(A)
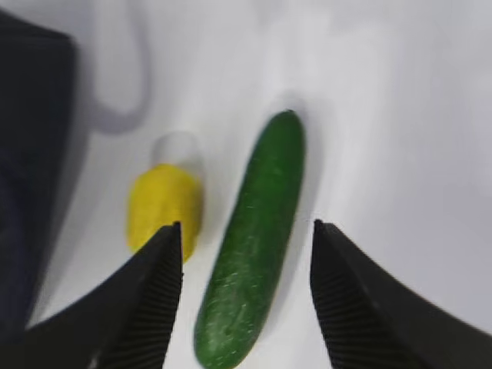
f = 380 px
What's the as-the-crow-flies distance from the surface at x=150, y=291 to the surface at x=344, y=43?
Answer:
26.5 centimeters
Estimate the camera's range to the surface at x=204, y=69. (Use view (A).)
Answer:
31.9 centimeters
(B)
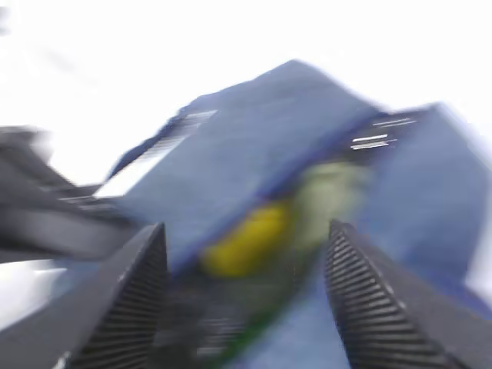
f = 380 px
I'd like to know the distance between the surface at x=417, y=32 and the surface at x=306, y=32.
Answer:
12.4 centimeters
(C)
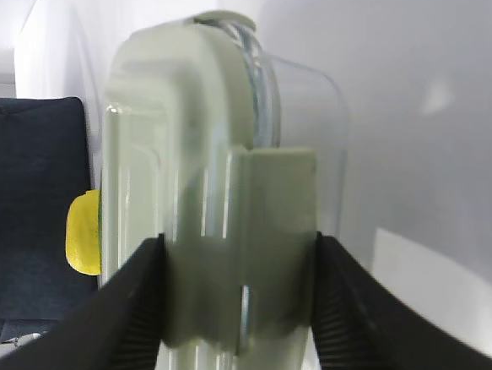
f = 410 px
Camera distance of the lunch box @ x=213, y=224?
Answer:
10.0 centimeters
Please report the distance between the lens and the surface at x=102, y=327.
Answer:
7.4 centimeters
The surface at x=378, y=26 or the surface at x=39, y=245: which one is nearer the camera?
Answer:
the surface at x=378, y=26
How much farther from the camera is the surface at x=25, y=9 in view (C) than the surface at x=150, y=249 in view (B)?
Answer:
57.0 centimeters
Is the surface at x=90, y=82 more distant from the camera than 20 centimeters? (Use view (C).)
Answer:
yes
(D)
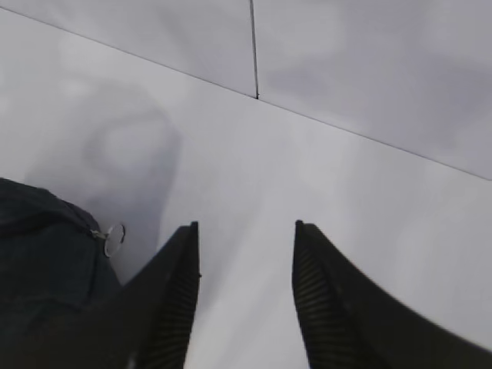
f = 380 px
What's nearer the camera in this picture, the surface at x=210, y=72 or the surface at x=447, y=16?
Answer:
the surface at x=447, y=16
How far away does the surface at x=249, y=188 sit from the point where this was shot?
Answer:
38.5 centimeters
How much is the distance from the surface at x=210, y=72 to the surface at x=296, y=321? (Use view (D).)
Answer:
27.0 centimeters
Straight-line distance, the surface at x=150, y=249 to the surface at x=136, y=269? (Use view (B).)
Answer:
1.1 centimeters
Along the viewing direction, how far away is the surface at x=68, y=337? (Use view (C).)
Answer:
7.1 centimeters
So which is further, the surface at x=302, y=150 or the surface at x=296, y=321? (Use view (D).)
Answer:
the surface at x=302, y=150
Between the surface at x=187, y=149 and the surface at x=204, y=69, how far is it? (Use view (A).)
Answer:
6.9 centimeters
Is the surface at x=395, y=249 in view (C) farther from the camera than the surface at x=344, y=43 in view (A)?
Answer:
no
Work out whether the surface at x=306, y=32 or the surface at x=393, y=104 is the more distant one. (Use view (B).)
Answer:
the surface at x=306, y=32
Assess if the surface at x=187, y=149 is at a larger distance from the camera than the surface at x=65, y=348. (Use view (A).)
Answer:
yes
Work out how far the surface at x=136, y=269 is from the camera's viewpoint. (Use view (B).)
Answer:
9.1 centimeters
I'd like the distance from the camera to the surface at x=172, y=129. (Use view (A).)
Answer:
31.8 centimeters
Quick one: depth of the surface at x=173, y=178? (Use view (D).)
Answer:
39.3 centimeters
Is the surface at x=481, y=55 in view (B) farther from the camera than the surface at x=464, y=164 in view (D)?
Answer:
no
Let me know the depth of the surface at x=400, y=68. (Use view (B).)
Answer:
32.7 centimeters
